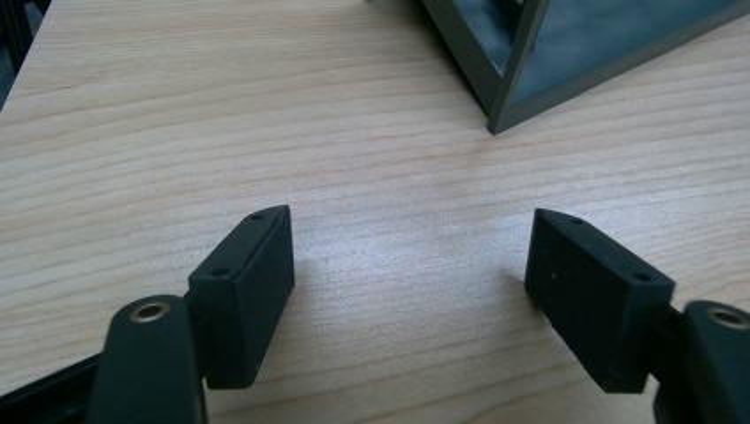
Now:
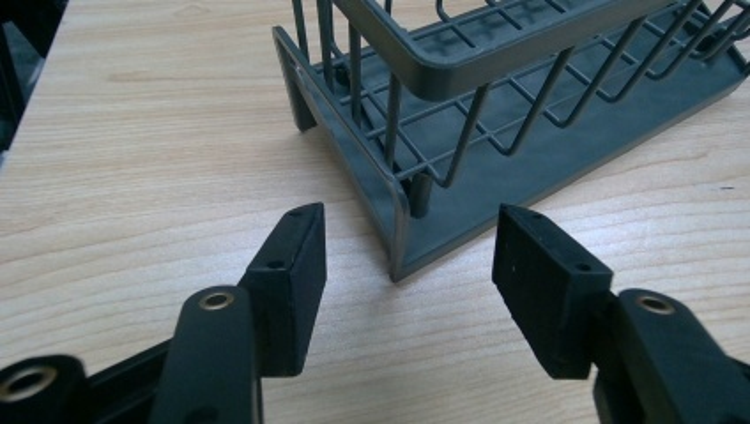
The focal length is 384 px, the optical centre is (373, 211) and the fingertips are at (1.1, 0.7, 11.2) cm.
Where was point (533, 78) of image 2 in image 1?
out of view
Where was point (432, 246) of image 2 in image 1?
[546, 84]
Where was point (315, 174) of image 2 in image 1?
[388, 36]
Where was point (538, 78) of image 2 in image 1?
out of view
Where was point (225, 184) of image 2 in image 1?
[286, 46]
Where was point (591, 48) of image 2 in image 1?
out of view
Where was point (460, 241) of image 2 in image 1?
[572, 86]
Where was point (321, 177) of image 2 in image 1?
[394, 39]
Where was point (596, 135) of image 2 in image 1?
out of view
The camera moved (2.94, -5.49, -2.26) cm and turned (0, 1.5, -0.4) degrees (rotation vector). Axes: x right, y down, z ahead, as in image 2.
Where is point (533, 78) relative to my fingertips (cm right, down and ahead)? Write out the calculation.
Match in image 1: out of view, so can't triangulate
Depth by eye: about 17.6 cm
Right of the camera = (x - centre x) * depth / focal length = (533 - 373) * 17.6 / 384 = 7.3 cm
Down from the camera = (y - centre y) * depth / focal length = (78 - 211) * 17.6 / 384 = -6.1 cm
From the fingertips = (right, down, depth) - fingertips = (7.3, -6.1, 17.6) - (1.1, 0.7, 11.2) = (6.2, -6.8, 6.4) cm
Would closing now pinch that exact spot? no
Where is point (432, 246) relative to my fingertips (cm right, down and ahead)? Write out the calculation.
Match in image 1: (546, 84)
Lens distortion: small
Corrected for the turn = (546, 84) rotated by (0, -1.5, 0.4) degrees = (535, 87)
Parallax in y = 87 - 246 = -159 px
Pixels from centre = 87 - 211 = -124 px
Depth = (focal length * move down - pixels from centre * move ahead) / parallax = (384 * (-5.49) - (-124) * (-2.26)) / (-159) = (-2108.16 - 280.24) / (-159) = -2388.4 / (-159) = 15.0 cm
Right of the camera = (x - centre x) * depth / focal length = (432 - 373) * 15.0 / 384 = 2.3 cm
Down from the camera = (y - centre y) * depth / focal length = (246 - 211) * 15.0 / 384 = 1.4 cm
From the fingertips = (right, down, depth) - fingertips = (2.3, 1.4, 15.0) - (1.1, 0.7, 11.2) = (1.2, 0.7, 3.8) cm
Would closing now pinch that exact spot? no
